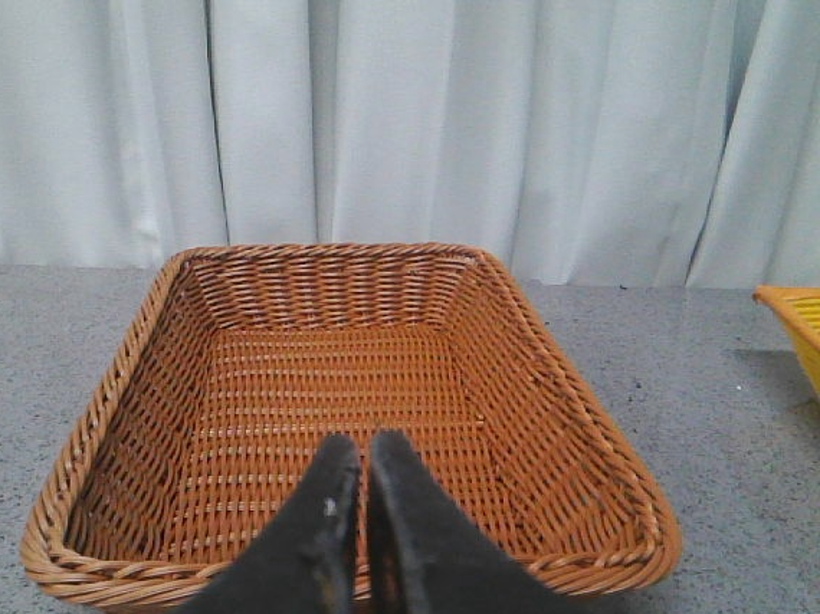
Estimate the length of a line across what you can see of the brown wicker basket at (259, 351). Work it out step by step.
Physical span ≈ 24.0 cm
Edge pixels: (66, 443), (600, 408)
Span in pixels = sqrt((600 - 66)^2 + (443 - 408)^2) = 535 px
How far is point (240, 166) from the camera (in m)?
0.614
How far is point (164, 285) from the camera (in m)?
0.463
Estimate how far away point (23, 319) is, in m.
0.556
